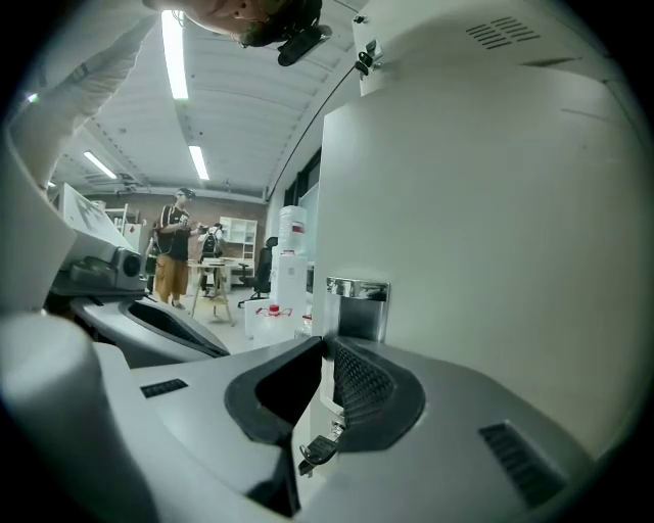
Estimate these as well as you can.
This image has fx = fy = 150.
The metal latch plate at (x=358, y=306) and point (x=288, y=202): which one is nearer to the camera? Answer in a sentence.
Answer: In the comparison between the metal latch plate at (x=358, y=306) and point (x=288, y=202), the closer to the camera is the metal latch plate at (x=358, y=306).
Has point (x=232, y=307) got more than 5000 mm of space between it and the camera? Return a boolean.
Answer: false
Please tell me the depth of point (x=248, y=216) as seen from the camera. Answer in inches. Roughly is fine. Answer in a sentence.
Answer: The camera sees point (x=248, y=216) at a depth of 157 in.
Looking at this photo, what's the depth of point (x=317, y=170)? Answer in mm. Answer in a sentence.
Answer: The camera is separated from point (x=317, y=170) by 2422 mm.
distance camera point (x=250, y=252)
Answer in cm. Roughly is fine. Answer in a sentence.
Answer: From where the picture was taken, point (x=250, y=252) is about 405 cm away.
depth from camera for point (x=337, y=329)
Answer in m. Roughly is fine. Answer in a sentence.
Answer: In camera coordinates, point (x=337, y=329) has a depth of 0.10 m.
